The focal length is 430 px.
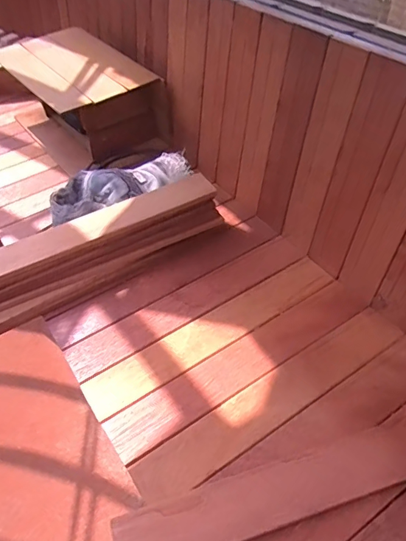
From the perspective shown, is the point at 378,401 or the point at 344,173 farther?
the point at 344,173

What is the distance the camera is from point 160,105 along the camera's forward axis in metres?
0.961

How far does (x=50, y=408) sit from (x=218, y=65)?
1.207m

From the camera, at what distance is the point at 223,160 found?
0.858m

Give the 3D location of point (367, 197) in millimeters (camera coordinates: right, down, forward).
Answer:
(229, -102, 612)

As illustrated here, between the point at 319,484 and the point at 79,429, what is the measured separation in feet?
3.596

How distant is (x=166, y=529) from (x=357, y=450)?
23.4 cm

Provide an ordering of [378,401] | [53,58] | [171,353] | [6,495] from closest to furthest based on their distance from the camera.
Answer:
1. [378,401]
2. [171,353]
3. [53,58]
4. [6,495]

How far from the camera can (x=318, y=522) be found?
464 millimetres

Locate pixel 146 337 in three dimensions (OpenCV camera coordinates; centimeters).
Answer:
(-8.4, 9.9, 63.8)

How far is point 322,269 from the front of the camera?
0.717 meters

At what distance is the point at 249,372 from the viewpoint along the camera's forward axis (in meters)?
0.595

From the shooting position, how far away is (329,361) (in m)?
0.598

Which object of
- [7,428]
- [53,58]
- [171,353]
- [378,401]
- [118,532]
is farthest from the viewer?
[7,428]

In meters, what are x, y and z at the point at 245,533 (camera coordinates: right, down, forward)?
(0.045, 0.277, 0.454)

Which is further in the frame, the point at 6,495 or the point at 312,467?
the point at 6,495

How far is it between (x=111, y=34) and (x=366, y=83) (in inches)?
30.47

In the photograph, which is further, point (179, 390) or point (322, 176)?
point (322, 176)

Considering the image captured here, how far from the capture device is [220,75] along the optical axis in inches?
31.18

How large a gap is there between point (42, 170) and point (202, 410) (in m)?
0.678

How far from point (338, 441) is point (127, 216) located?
1.473 feet

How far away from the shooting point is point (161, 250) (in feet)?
2.434

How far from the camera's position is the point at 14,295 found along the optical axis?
0.650 m
